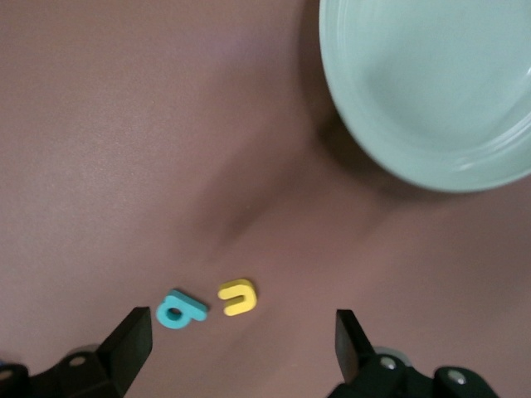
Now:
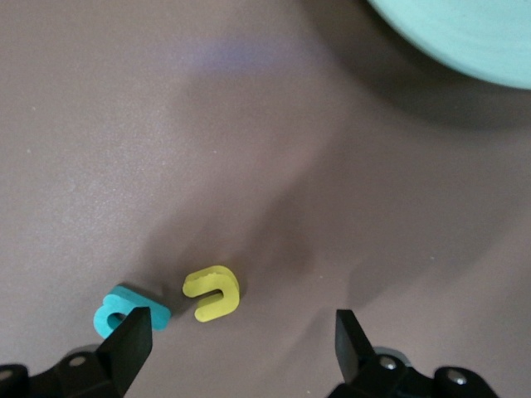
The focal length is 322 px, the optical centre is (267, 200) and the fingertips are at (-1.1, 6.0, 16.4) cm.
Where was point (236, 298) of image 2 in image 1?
[254, 301]
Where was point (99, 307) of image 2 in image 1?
[161, 303]
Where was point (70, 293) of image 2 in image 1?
[135, 293]
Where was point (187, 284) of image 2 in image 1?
[220, 291]
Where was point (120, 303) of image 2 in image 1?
[176, 301]
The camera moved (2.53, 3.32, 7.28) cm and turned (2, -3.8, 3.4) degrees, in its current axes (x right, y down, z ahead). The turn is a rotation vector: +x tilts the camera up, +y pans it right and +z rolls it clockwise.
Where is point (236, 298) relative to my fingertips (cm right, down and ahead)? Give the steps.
In image 1: (254, 301)
Lens distortion: small
Without the rotation = (254, 301) rotated by (-2, 3.8, -3.4) degrees = (282, 313)
Parallax in x = 282 − 236 = 46 px
Pixels from centre = 282 − 267 = 15 px
Depth = (focal length × move right − pixels from centre × move ahead) ÷ parallax = (322 × 2.53 − 15 × 7.28) ÷ 46 = (814.66 − 109.2) ÷ 46 = 705.46 ÷ 46 = 15.3 cm
Right of the camera = (x − centre x) × depth ÷ focal length = (236 − 267) × 15.3 ÷ 322 = -1.5 cm
Down from the camera = (y − centre y) × depth ÷ focal length = (298 − 200) × 15.3 ÷ 322 = 4.7 cm
From the fingertips = (right, down, depth) − fingertips = (-1.5, 4.7, 15.3) − (-1.1, 6.0, 16.4) = (-0.4, -1.3, -1.1) cm
If I closed now, would that point be between the fingertips? maybe
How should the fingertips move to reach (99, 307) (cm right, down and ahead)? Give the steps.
In image 1: (161, 303)
Lens distortion: small
Without the rotation = (161, 303) rotated by (-2, 3.8, -3.4) degrees = (190, 319)
Parallax in x = 190 − 99 = 91 px
Pixels from centre = 190 − 267 = -77 px
Depth = (focal length × move right − pixels from centre × move ahead) ÷ parallax = (322 × 2.53 − (-77) × 7.28) ÷ 91 = (814.66 − (-560.56)) ÷ 91 = 1375.22 ÷ 91 = 15.1 cm
Right of the camera = (x − centre x) × depth ÷ focal length = (99 − 267) × 15.1 ÷ 322 = -7.9 cm
Down from the camera = (y − centre y) × depth ÷ focal length = (307 − 200) × 15.1 ÷ 322 = 5.0 cm
From the fingertips = (right, down, depth) − fingertips = (-7.9, 5.0, 15.1) − (-1.1, 6.0, 16.4) = (-6.8, -1.0, -1.3) cm
If I closed now, would that point be between the fingertips? no
